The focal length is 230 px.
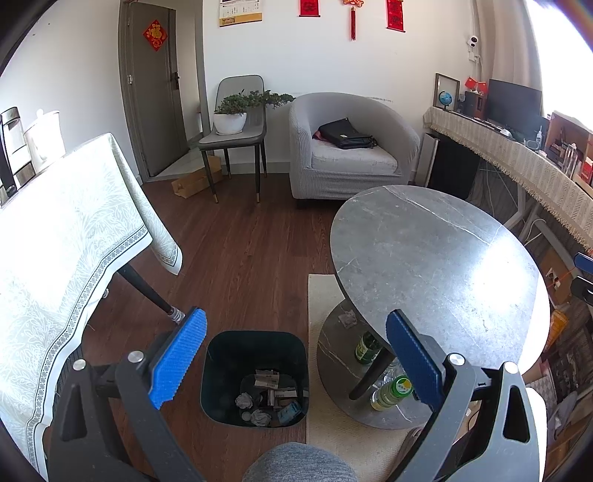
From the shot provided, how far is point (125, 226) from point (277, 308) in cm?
61.6

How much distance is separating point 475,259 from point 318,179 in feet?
3.121

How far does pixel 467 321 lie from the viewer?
224 mm

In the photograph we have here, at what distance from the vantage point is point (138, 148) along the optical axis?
5.501ft

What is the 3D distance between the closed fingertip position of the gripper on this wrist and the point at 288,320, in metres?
0.726

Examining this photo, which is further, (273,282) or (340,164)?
(340,164)

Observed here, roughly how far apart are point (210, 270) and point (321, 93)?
133.4cm

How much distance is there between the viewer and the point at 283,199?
147.9 centimetres

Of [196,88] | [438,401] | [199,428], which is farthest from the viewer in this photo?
[196,88]

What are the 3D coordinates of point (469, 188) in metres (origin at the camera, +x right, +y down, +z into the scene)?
(1.439, -0.469, 1.422)

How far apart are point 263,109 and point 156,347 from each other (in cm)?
160.7

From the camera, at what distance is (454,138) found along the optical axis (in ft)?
3.627

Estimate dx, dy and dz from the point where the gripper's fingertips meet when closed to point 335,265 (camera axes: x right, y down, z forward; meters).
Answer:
(0.057, -0.007, 0.180)

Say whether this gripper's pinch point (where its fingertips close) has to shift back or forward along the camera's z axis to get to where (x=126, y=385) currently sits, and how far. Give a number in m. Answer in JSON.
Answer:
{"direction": "back", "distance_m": 0.082}

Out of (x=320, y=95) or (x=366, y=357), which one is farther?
(x=320, y=95)

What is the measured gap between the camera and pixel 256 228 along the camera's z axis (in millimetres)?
1239

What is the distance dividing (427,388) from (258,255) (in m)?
1.039

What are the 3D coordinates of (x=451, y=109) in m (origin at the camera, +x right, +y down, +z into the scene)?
(1.259, -1.090, 1.245)

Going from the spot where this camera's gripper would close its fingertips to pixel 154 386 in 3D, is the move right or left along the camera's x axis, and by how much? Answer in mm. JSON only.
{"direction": "left", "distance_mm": 49}

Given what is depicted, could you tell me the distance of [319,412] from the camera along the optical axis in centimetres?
54.8

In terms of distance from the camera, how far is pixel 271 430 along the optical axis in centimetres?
50.6

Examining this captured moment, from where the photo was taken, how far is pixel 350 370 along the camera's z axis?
0.537 m

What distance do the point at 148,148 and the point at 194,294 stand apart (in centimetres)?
182.5

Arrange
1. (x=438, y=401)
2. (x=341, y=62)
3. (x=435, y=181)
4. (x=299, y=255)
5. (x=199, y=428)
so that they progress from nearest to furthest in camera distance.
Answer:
1. (x=438, y=401)
2. (x=199, y=428)
3. (x=299, y=255)
4. (x=341, y=62)
5. (x=435, y=181)

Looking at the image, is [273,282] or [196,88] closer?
[273,282]

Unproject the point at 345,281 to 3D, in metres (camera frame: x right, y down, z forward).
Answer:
(0.067, 0.046, 0.289)

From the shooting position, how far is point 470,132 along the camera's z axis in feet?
3.059
